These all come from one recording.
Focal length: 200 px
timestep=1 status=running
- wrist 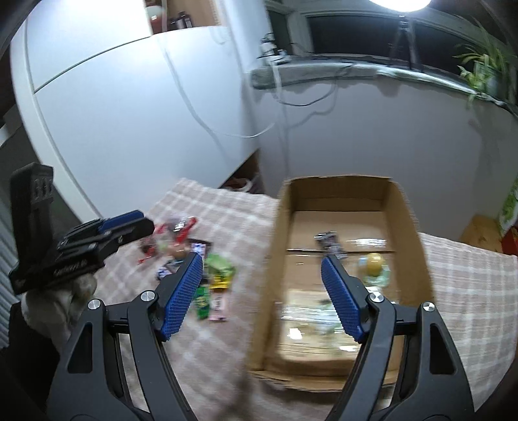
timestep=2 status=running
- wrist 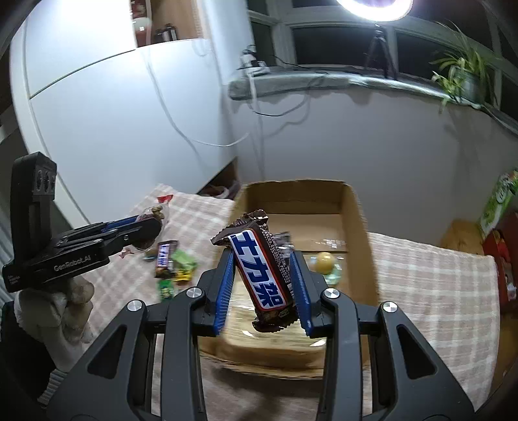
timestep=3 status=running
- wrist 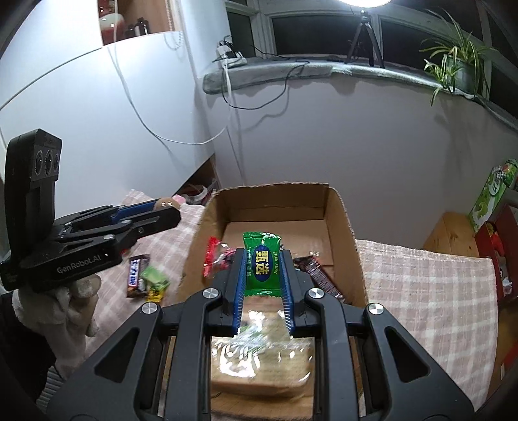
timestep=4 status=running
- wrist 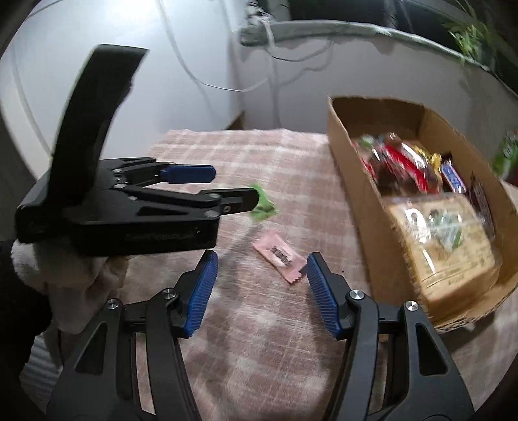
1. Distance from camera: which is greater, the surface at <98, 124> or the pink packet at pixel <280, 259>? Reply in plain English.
Of the surface at <98, 124> and the pink packet at pixel <280, 259>, the more remote from the camera is the pink packet at pixel <280, 259>.
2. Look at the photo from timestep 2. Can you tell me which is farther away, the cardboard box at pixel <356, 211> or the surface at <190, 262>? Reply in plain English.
Ranking the cardboard box at pixel <356, 211> and the surface at <190, 262> by depth, the farther comes out as the surface at <190, 262>.
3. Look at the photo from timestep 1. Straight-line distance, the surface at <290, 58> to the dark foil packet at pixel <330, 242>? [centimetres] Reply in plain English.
The vector from the surface at <290, 58> to the dark foil packet at pixel <330, 242> has a length of 77.4 cm.
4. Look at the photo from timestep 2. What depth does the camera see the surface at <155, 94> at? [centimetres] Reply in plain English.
The distance from the camera to the surface at <155, 94> is 43.9 cm.
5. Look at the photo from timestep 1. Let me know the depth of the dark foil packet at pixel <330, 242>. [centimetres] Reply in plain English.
Relative to the camera, the dark foil packet at pixel <330, 242> sits at a depth of 25.6 cm.
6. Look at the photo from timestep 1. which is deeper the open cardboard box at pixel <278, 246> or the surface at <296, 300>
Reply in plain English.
Checking the open cardboard box at pixel <278, 246> against the surface at <296, 300>, the farther from the camera turns out to be the open cardboard box at pixel <278, 246>.
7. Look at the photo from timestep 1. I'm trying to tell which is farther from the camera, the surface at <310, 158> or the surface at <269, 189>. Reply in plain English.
Out of the surface at <310, 158> and the surface at <269, 189>, the one further from the camera is the surface at <269, 189>.
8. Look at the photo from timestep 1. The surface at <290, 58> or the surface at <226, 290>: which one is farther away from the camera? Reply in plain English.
Comparing the surface at <226, 290> and the surface at <290, 58>, the more distant object is the surface at <290, 58>.
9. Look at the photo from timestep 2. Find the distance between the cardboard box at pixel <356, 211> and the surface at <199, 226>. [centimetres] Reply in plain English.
The segment joining the cardboard box at pixel <356, 211> and the surface at <199, 226> has a length of 27.0 cm.
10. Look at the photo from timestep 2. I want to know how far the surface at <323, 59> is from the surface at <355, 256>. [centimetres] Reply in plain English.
A straight line from the surface at <323, 59> to the surface at <355, 256> would be 135.0 cm long.
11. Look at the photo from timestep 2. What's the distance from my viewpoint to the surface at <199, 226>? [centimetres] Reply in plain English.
The camera's distance to the surface at <199, 226> comes out to 36.1 cm.
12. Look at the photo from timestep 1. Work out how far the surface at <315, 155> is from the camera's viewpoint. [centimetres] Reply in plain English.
The surface at <315, 155> lies at roughly 70.8 cm from the camera.
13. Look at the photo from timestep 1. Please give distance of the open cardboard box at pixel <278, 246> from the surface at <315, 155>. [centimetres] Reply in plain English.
The segment joining the open cardboard box at pixel <278, 246> and the surface at <315, 155> has a length of 55.3 cm.
